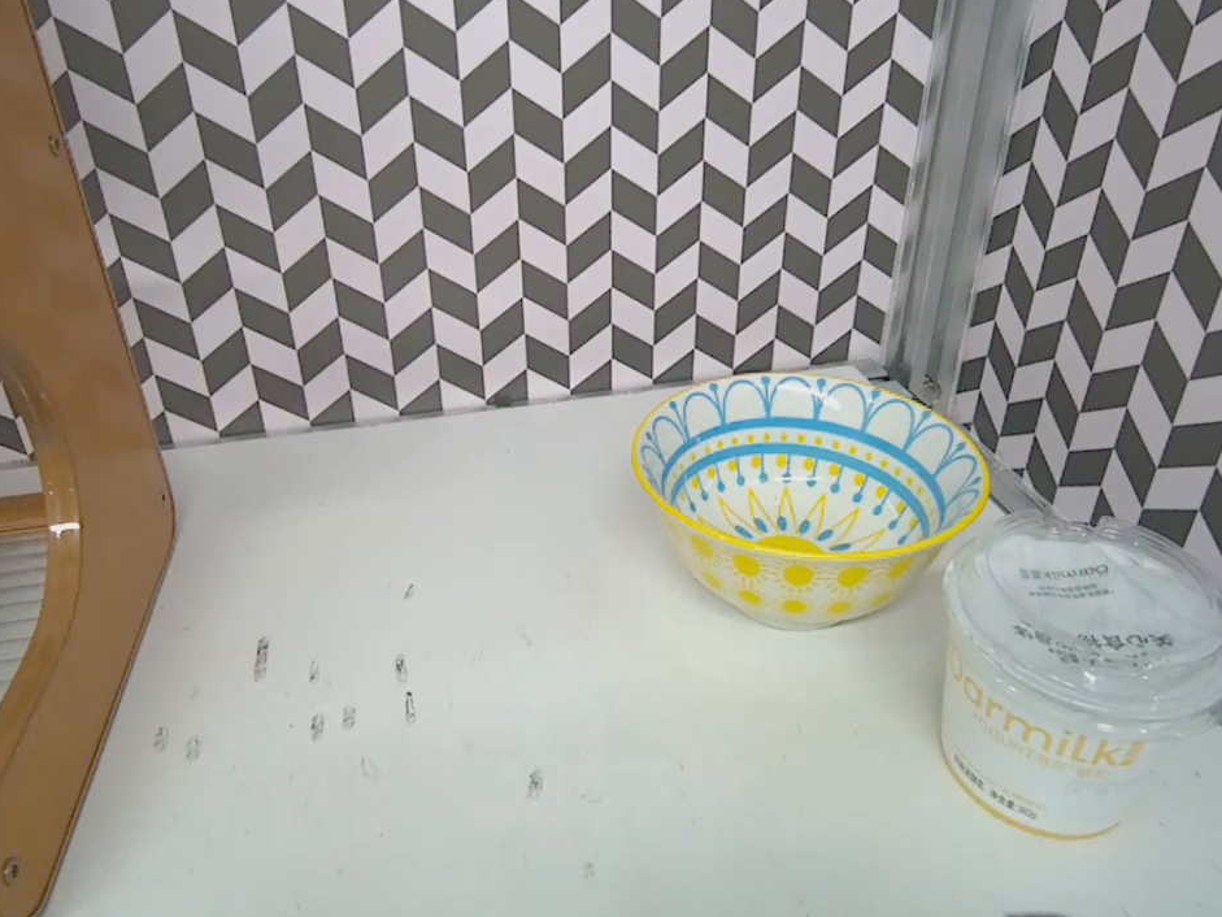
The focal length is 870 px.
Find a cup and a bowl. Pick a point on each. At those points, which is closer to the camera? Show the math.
Cup: at (1084, 681), depth ≈ 22.3 cm
Bowl: at (813, 494), depth ≈ 36.3 cm
Depths: 22.3 < 36.3
Closer: cup
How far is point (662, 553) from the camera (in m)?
0.36
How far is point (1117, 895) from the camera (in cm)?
23.7
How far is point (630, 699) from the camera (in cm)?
29.7
